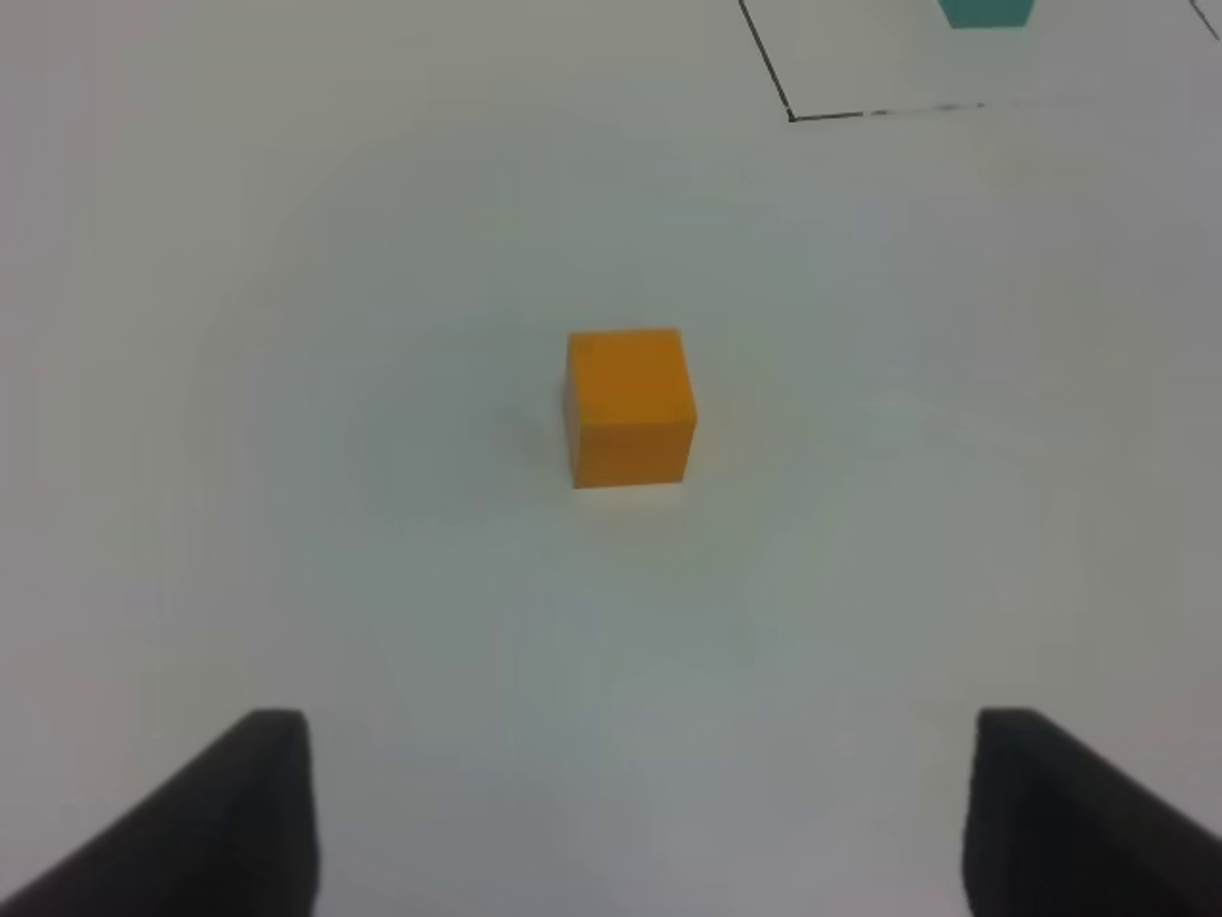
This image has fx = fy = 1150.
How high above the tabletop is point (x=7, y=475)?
0 millimetres
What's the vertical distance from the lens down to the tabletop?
348 millimetres
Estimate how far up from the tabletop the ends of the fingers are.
229 millimetres
